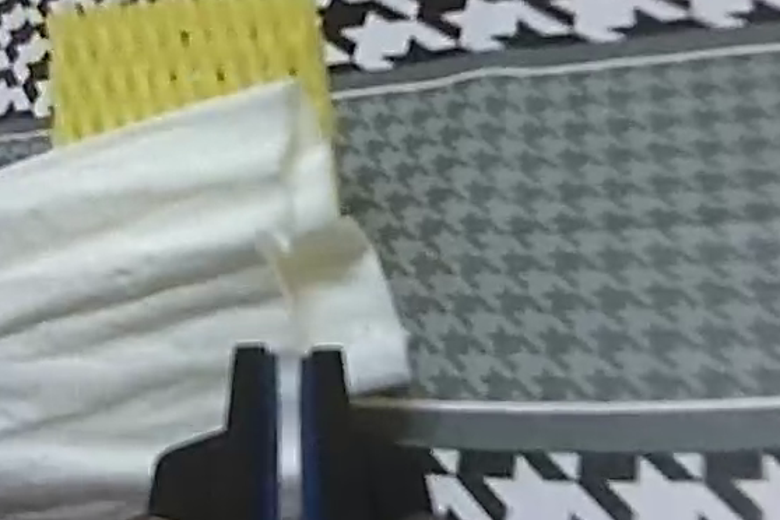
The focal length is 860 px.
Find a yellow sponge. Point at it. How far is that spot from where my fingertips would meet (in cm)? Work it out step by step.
Where the fingertips would meet: pixel (291, 387), depth ≈ 12.9 cm
Yellow sponge: pixel (130, 62), depth ≈ 19.5 cm
Forward = object depth - fingertip depth = 19.5 - 12.9 = 6.6 cm
Right of the fingertips ≈ -3.7 cm
Down from the fingertips ≈ -5.7 cm
Total distance = √(forward² + right² + down²) = √(6.6² + (-3.7)² + (-5.7)²) = 9.5 cm
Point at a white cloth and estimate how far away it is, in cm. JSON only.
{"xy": [69, 320], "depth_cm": 17.9}
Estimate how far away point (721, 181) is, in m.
0.18
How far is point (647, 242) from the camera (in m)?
0.18
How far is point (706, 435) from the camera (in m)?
0.14
